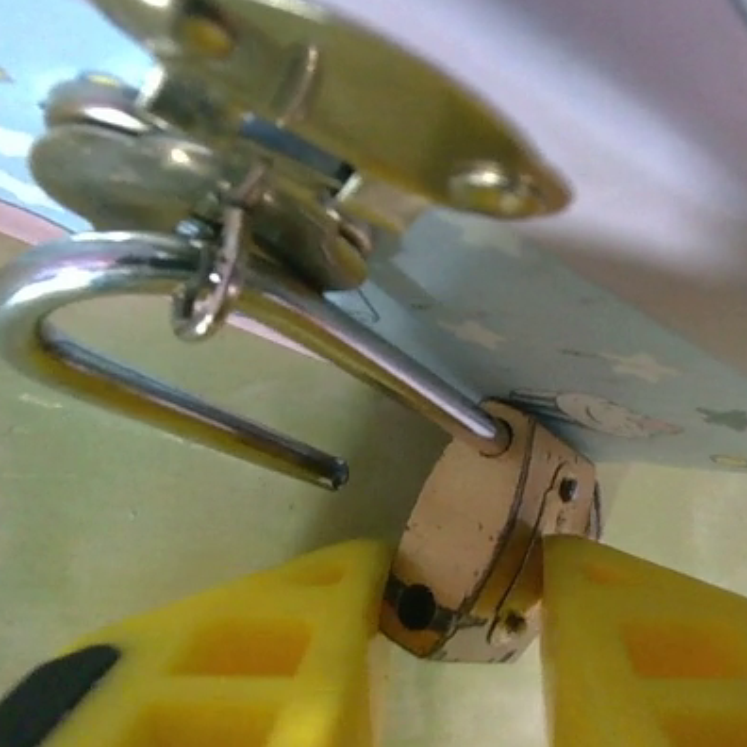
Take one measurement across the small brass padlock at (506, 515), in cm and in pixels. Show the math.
Actual span ≈ 3.1 cm
Edge pixels: (417, 657), (558, 435)
Apparent span = √((558 − 417)² + (657 − 435)²) = 263 px
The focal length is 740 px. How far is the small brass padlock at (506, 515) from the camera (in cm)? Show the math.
Depth = focal length × actual span / apparent span = 740 × 3.1 / 263 = 8.7 cm
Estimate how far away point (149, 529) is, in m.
0.085
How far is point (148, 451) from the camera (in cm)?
8.6
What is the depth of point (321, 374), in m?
0.099
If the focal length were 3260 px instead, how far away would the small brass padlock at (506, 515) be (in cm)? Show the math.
Depth = focal length × actual span / apparent span = 3260 × 3.1 / 263 = 38.4 cm
